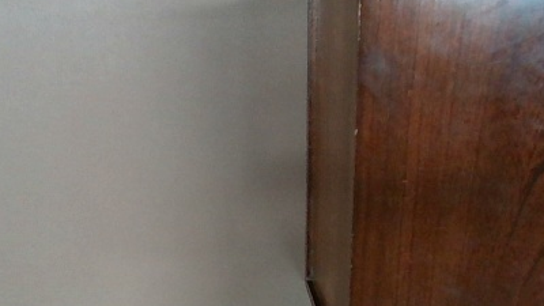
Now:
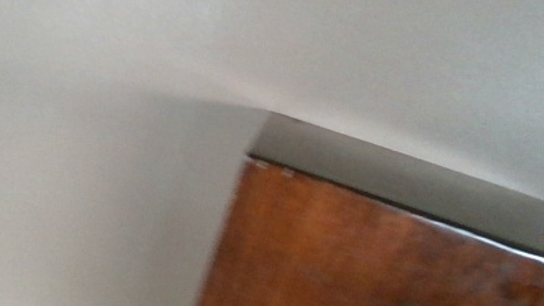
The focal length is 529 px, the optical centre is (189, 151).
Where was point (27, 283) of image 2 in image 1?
[141, 224]
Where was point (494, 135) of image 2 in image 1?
out of view
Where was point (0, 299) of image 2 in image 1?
[120, 250]
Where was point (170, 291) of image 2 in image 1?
[272, 178]
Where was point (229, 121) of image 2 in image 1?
[276, 8]
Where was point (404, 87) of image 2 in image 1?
out of view
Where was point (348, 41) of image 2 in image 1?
out of view
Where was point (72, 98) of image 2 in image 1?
[130, 39]
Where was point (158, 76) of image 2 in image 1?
out of view
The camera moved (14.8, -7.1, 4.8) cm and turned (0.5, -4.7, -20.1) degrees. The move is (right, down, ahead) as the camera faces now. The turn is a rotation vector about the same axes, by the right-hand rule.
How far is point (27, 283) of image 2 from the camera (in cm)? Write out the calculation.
Match in image 1: (141, 224)
Lens distortion: small
Without the rotation = (141, 224) rotated by (-0.5, 4.7, 20.1) degrees = (161, 215)
Shift in x = 161 - 27 = 134 px
Pixels from centre = 161 - 189 = -28 px
Depth = (focal length × move right - pixels from centre × move ahead) / shift = (529 × 14.8 - (-28) × 4.8) / 134 = (7829.2 - (-134.4)) / 134 = 7963.6 / 134 = 59.4 cm
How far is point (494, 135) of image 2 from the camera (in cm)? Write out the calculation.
Match in image 1: out of view, so can't triangulate
Depth by eye ≈ 46.0 cm
